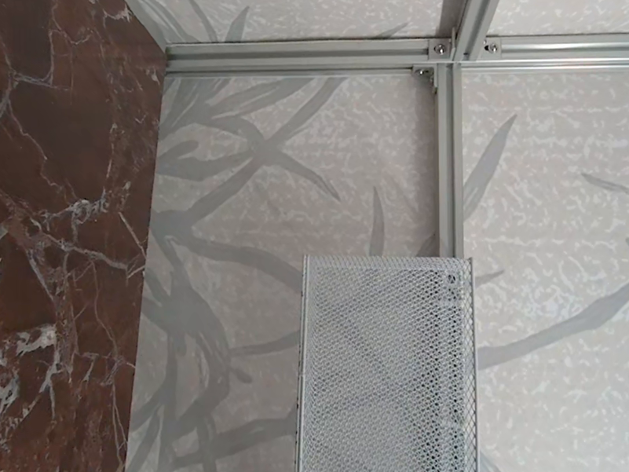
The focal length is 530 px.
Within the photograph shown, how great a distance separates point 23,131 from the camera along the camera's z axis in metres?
0.402

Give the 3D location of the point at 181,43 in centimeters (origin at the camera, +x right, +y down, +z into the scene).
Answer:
(-18.2, -24.7, 71.4)

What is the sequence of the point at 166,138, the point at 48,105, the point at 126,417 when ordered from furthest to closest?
the point at 166,138 → the point at 126,417 → the point at 48,105

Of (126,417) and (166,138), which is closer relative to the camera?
(126,417)

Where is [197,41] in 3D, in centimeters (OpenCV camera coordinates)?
(-16.1, -25.0, 71.3)

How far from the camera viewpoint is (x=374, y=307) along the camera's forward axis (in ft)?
2.068

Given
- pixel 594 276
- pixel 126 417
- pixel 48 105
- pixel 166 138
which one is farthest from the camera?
pixel 166 138

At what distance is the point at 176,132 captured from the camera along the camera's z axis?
2.388ft

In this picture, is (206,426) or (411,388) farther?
(206,426)

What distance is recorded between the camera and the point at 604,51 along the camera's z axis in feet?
2.164

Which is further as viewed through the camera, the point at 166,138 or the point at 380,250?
the point at 166,138

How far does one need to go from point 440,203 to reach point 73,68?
0.424m

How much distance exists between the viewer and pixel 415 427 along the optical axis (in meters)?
0.604

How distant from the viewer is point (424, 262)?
1.861 feet

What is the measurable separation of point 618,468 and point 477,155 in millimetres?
373

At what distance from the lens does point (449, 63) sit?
67.2 centimetres

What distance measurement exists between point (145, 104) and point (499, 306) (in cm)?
47.8

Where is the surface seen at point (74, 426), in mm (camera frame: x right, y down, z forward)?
(-221, 162, 484)

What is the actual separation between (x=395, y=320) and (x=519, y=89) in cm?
32.5

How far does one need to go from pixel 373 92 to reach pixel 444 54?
0.101 m

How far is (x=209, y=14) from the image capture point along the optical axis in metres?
0.655

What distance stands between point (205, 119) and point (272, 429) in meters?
0.393

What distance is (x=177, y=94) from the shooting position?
73.5 centimetres
